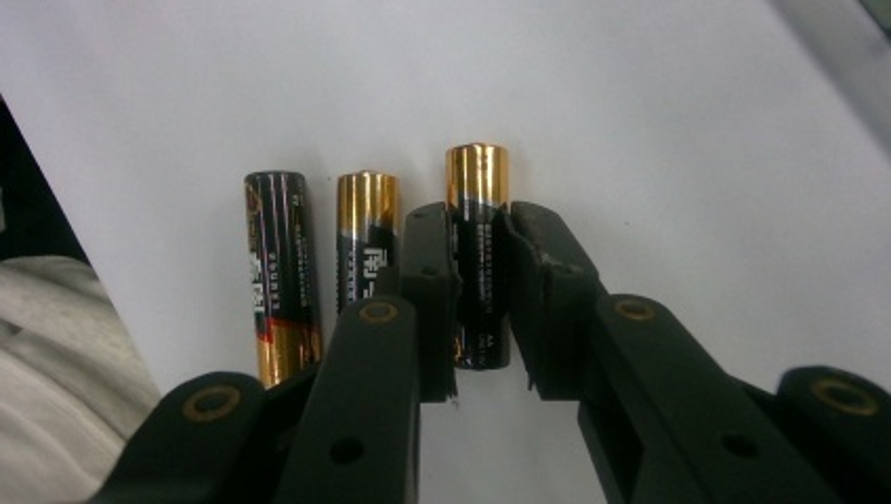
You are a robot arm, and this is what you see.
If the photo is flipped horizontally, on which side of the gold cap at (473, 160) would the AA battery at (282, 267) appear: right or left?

right

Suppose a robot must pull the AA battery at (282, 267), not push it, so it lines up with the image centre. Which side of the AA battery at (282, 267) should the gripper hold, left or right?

right

